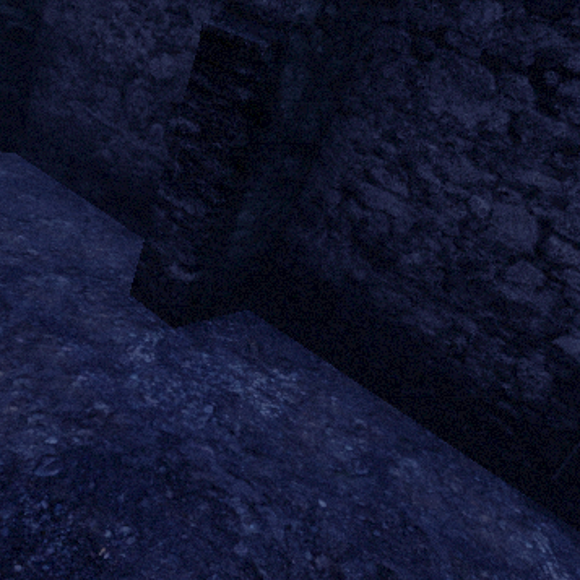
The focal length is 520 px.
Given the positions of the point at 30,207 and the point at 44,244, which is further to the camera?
the point at 30,207

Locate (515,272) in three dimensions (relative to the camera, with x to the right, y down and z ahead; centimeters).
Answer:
(173, -11, 426)

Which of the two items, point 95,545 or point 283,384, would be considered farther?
point 283,384

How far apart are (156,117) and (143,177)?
2.20ft

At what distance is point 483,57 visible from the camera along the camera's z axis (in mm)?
4249

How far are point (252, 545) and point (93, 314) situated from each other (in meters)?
2.35

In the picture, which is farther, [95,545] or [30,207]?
[30,207]

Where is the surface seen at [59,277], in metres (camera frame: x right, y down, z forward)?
(-2.06, -0.10, 4.46)

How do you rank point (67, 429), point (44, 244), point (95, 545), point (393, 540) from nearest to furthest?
point (95, 545), point (67, 429), point (393, 540), point (44, 244)

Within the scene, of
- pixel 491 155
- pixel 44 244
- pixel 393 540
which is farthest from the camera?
pixel 44 244

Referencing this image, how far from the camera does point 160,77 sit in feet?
18.9

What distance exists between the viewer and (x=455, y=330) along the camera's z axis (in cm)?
451

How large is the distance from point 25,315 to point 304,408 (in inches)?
89.6

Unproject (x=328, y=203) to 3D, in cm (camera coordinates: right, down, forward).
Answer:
(33, -77, 495)

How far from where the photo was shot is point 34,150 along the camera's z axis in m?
6.94

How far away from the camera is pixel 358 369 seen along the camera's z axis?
4.97 m

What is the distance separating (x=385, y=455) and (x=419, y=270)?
1599 millimetres

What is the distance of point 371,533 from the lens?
124 inches

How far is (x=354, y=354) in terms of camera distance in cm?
497

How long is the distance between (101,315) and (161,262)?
2.28 feet

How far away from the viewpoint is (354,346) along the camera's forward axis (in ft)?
16.3

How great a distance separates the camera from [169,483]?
9.24ft

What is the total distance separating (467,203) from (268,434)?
242cm
